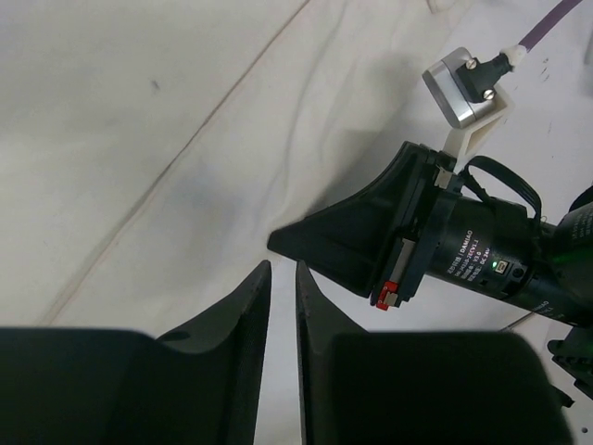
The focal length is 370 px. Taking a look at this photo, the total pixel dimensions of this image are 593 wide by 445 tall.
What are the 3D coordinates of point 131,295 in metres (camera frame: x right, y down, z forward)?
(-0.101, 0.042, 0.221)

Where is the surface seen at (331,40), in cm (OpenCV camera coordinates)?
(2.3, -12.5, 24.3)

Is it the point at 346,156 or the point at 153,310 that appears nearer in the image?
the point at 153,310

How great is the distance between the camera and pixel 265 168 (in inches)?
9.69

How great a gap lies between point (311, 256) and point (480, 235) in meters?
0.11

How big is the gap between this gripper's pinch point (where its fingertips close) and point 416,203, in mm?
106

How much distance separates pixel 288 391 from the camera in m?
0.34

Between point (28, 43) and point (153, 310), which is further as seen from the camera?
point (153, 310)

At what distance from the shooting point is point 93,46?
0.563 feet

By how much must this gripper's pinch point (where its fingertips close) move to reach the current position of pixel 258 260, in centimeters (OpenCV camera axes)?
(-2.2, 0.9, 11.9)

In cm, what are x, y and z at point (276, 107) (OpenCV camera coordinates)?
(-1.3, -7.7, 23.7)

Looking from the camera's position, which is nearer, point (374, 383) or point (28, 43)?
point (374, 383)

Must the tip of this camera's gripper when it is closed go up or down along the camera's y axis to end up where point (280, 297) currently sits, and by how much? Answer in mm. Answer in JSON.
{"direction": "down", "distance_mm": 40}

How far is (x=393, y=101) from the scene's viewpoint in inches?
11.58

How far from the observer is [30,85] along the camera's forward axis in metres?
0.16

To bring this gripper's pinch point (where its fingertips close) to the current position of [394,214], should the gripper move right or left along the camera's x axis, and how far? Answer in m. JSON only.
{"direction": "right", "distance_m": 0.065}

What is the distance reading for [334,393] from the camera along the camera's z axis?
1.27 inches

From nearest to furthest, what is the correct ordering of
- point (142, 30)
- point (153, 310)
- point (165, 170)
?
point (142, 30) < point (165, 170) < point (153, 310)

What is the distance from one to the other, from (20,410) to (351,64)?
0.27m

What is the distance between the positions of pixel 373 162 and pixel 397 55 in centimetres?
8.4

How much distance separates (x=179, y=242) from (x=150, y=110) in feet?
0.26

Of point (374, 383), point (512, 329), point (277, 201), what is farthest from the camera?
point (512, 329)

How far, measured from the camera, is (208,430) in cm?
6.1

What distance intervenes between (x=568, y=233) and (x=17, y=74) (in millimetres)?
272

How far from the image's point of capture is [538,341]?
2.453ft

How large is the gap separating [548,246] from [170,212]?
21.7 centimetres

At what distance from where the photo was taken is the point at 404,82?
295 millimetres
